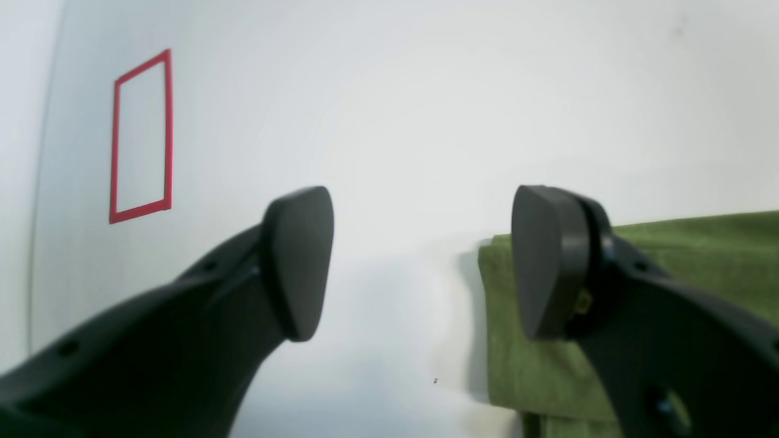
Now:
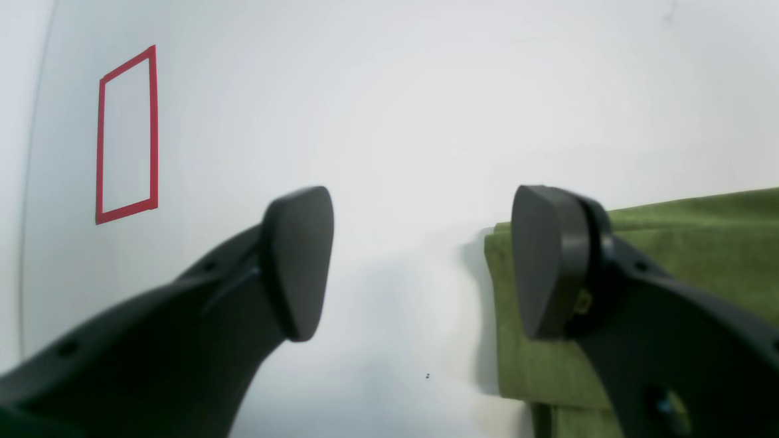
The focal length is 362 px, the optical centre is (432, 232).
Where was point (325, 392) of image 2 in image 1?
[322, 394]
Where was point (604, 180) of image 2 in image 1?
[599, 195]
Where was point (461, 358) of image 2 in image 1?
[454, 366]
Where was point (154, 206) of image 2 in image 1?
[167, 206]
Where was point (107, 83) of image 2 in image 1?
[122, 85]
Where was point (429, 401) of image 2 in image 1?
[422, 406]
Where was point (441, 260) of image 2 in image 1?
[437, 269]
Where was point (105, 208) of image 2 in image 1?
[119, 208]
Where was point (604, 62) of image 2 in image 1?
[602, 78]
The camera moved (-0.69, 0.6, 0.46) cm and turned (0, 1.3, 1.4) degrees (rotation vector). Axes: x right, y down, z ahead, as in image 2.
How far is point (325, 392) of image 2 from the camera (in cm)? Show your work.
Match in image 1: (322, 394)
Lens distortion: small
Corrected for the turn = (322, 394) rotated by (0, -1.3, -1.4) degrees = (317, 398)
Parallax in x = 317 − 325 = -8 px, too small to triangulate
Depth by eye ≈ 23.3 cm
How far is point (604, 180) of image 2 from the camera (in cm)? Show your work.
Match in image 1: (599, 195)
Lens distortion: small
Corrected for the turn = (599, 195) rotated by (0, -1.3, -1.4) degrees = (588, 191)
Parallax in x = 588 − 604 = -16 px
Pixels from centre = 588 − 432 = 156 px
Depth = (focal length × move right − pixels from centre × move ahead) ÷ parallax = (362 × (-0.69) − 156 × 0.46) ÷ (-16) = (-249.78 − 71.76) ÷ (-16) = -321.54 ÷ (-16) = 20.1 cm
